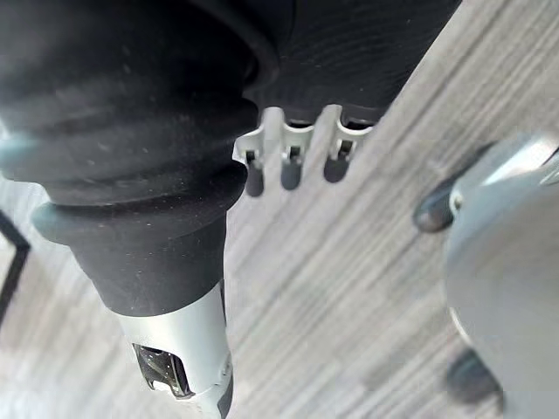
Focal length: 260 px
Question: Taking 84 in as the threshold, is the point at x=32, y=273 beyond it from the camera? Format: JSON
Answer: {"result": false}

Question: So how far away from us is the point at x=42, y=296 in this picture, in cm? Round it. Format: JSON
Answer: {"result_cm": 96}

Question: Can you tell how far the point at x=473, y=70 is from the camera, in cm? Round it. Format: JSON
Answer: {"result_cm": 46}

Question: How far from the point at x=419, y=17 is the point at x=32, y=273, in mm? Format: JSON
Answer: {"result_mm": 1321}

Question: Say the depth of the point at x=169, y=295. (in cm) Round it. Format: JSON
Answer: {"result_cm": 6}

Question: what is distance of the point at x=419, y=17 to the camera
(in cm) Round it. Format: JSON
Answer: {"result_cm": 6}

